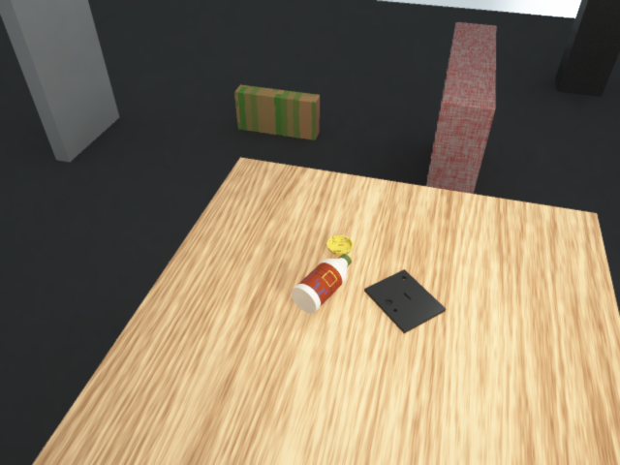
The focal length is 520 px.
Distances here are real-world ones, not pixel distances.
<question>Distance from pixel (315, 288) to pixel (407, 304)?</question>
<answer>212 millimetres</answer>
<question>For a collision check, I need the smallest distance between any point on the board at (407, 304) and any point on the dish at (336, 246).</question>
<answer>116 millimetres</answer>
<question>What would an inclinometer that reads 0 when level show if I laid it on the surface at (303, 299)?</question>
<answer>90 deg</answer>
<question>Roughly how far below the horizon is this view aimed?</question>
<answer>41 deg</answer>
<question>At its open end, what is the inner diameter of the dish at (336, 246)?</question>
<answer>59 millimetres</answer>
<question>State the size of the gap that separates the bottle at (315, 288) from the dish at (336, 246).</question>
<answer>36 millimetres</answer>
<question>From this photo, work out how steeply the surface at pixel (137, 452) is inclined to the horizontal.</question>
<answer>0 deg</answer>
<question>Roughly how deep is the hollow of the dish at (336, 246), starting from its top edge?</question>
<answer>11 millimetres</answer>
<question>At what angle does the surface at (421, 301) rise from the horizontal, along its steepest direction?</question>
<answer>0 deg</answer>
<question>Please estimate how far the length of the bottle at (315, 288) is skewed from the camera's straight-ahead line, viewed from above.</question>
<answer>38 deg</answer>
